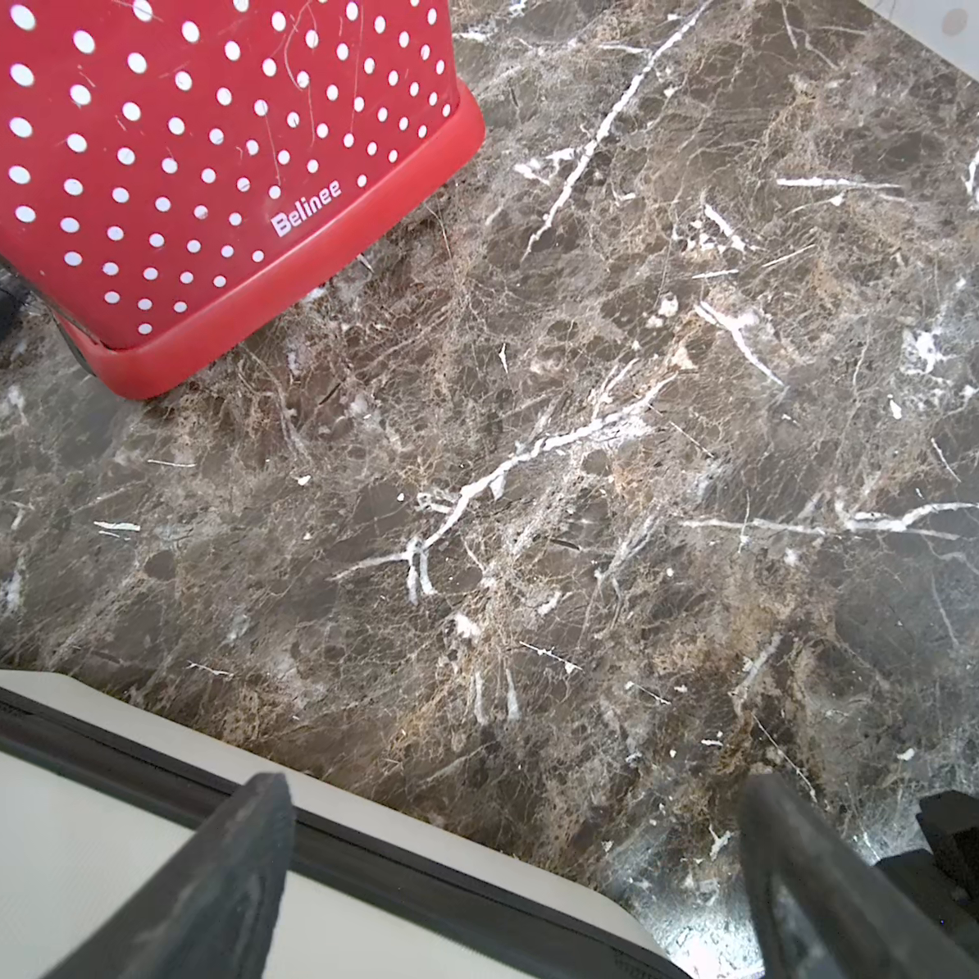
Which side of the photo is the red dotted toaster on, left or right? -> left
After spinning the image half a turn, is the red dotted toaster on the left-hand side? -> no
